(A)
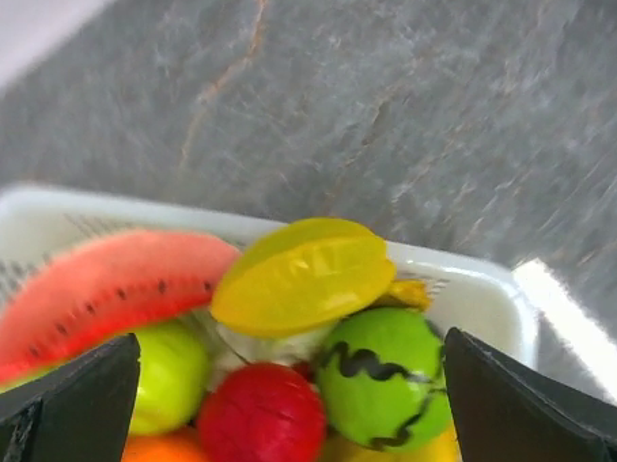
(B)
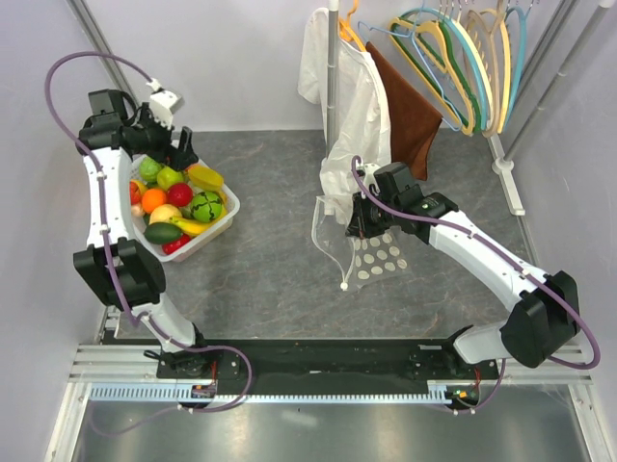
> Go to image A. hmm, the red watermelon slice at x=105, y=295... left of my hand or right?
Left
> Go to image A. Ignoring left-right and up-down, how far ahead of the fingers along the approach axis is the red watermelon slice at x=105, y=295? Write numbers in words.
Four inches
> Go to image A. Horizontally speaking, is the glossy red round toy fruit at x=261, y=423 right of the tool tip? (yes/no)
No
